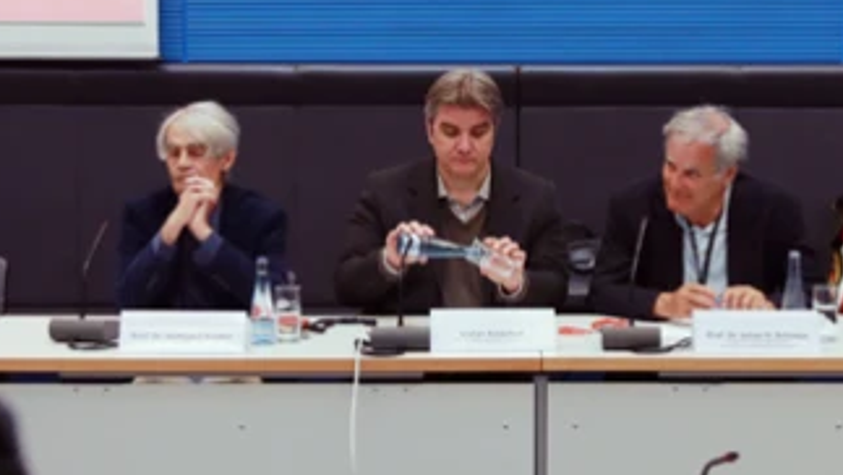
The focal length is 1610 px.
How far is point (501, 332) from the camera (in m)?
3.55
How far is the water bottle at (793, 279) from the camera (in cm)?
384.0
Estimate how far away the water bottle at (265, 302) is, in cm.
368.2
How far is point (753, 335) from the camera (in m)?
3.53
